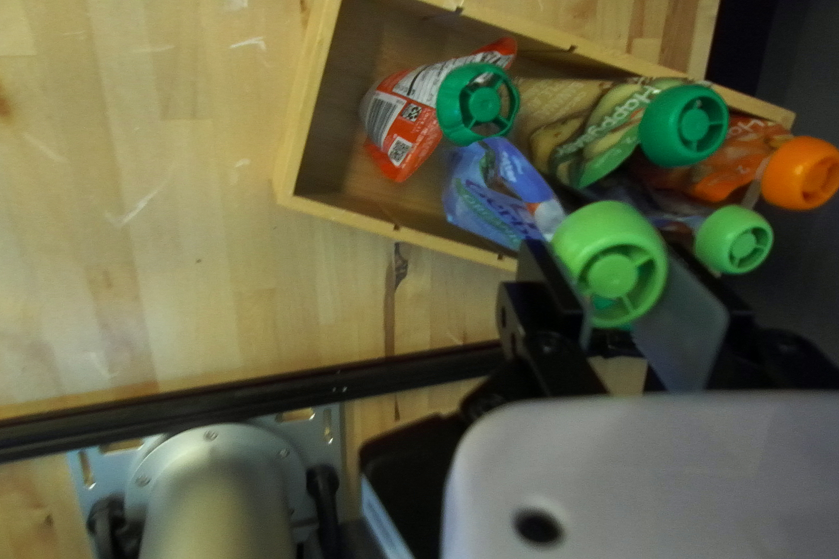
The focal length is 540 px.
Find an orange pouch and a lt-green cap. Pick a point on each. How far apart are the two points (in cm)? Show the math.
Orange pouch: at (399, 119), depth ≈ 26.0 cm
Lt-green cap: at (734, 239), depth ≈ 25.0 cm
Offset across the image ≈ 16.4 cm
Depth offset = 26.0 - 25.0 = 1.0 cm
Total distance = √(offset across the image² + depth offset²) = √(16.4² + 1.0²) = 16.4 cm
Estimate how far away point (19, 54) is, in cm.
28.7
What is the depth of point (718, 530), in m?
0.065
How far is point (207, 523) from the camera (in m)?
0.348
